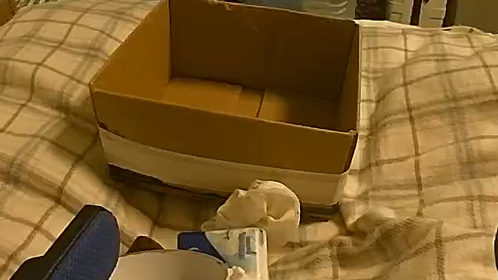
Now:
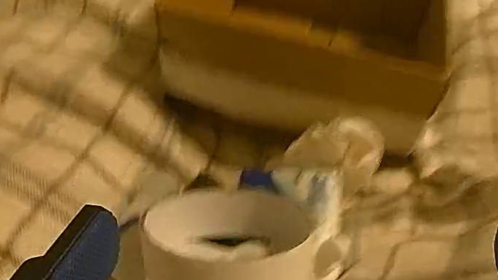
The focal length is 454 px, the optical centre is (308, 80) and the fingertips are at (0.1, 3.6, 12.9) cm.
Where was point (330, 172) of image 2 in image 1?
[254, 229]
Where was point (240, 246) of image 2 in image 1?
out of view
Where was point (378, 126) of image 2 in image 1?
[294, 185]
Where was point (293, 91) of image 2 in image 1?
[219, 159]
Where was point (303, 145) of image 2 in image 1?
[230, 207]
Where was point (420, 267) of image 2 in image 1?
out of view
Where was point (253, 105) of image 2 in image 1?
[186, 174]
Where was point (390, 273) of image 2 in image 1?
out of view
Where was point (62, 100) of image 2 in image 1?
[16, 177]
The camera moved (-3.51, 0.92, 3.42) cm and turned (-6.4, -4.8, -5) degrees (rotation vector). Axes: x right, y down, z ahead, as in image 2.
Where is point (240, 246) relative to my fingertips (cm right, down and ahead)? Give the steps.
In image 1: out of view, so can't triangulate
Depth ≈ 22.9 cm
Right of the camera ≈ -3.6 cm
Down from the camera ≈ 8.8 cm
From the fingertips = (right, down, depth) - fingertips = (-3.6, 8.8, 22.9) - (0.1, 3.6, 12.9) = (-3.7, 5.2, 10.0) cm
Would the fingertips close on that exact spot? no
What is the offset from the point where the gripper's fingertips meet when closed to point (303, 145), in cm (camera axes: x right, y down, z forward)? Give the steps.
In image 1: (230, 207)
Lens distortion: too large to triangulate
Depth ≈ 32.7 cm
Right of the camera = (x - centre x) * depth / focal length = (303 - 308) * 32.7 / 454 = -0.4 cm
Down from the camera = (y - centre y) * depth / focal length = (145 - 80) * 32.7 / 454 = 4.7 cm
From the fingertips = (right, down, depth) - fingertips = (-0.4, 4.7, 32.7) - (0.1, 3.6, 12.9) = (-0.5, 1.1, 19.8) cm
Would the fingertips close on that exact spot? no
